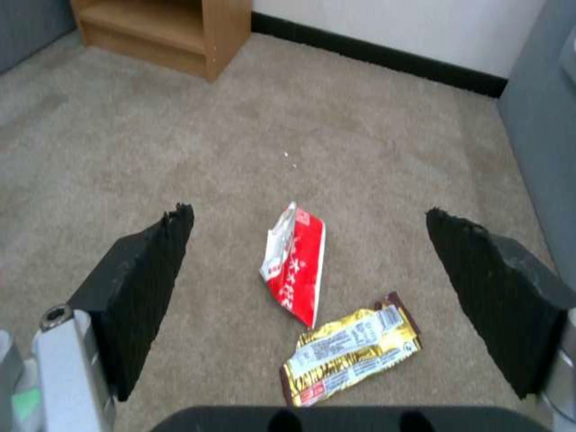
From this vantage point, how far off is the long gold snack wrapper at pixel x=354, y=347, in cm? Roughly is fine. Answer in JSON.

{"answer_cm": 41}

I'd like the real length of the long gold snack wrapper at pixel x=354, y=347, please. Use cm. Roughly is fine. Answer in JSON.

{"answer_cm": 21}

